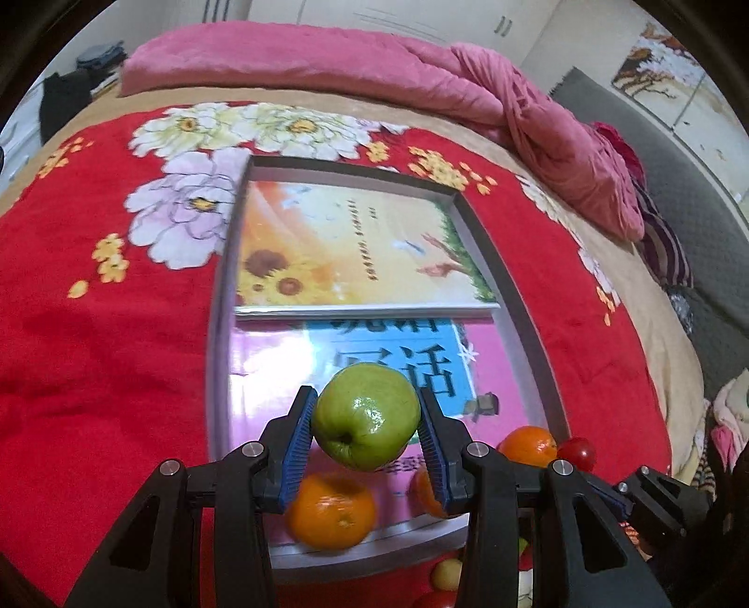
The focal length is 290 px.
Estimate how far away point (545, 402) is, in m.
0.189
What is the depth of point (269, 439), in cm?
8.2
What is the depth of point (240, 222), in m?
0.191
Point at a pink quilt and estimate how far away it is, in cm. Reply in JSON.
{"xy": [464, 83], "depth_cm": 49.2}
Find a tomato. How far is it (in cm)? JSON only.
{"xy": [578, 450], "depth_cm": 13.5}
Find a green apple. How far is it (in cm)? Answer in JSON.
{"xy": [368, 410], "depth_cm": 8.8}
